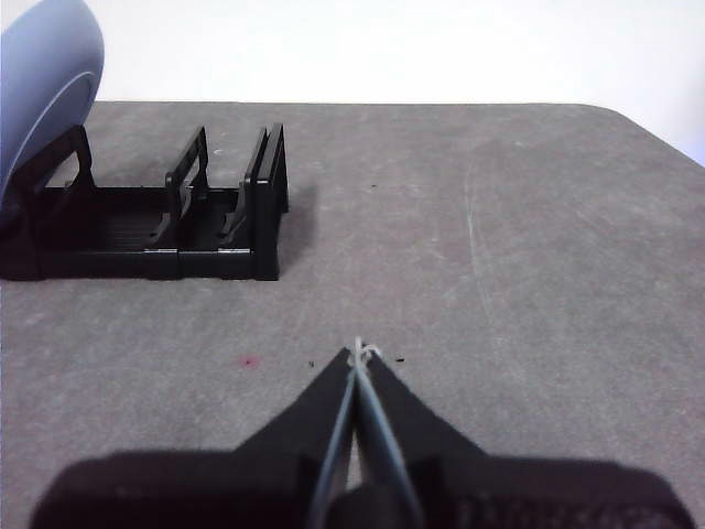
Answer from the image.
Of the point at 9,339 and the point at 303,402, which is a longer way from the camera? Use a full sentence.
Measured from the camera, the farther of the point at 9,339 and the point at 303,402 is the point at 9,339.
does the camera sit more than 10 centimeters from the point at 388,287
yep
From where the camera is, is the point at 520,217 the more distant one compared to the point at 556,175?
nope
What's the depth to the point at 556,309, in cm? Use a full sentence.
From the viewpoint of this photo, the point at 556,309 is 34.2 centimeters away.
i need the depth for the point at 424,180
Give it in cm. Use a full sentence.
The point at 424,180 lies at roughly 51.4 centimeters from the camera.
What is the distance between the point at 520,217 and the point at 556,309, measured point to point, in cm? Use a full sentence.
As the crow flies, the point at 520,217 to the point at 556,309 is 13.2 centimeters.
